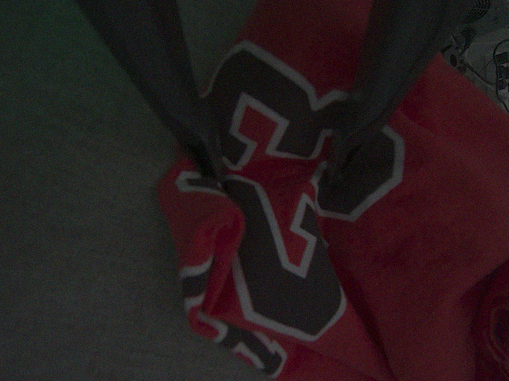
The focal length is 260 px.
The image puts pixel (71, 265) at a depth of 7 centimetres.
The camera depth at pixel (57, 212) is 7 centimetres.
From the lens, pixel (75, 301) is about 7 centimetres away.
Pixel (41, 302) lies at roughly 6 centimetres from the camera.
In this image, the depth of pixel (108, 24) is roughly 5 centimetres.
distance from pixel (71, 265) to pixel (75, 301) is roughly 1 centimetre
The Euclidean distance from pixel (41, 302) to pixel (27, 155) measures 4 centimetres.
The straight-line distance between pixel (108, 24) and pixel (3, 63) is 4 centimetres.
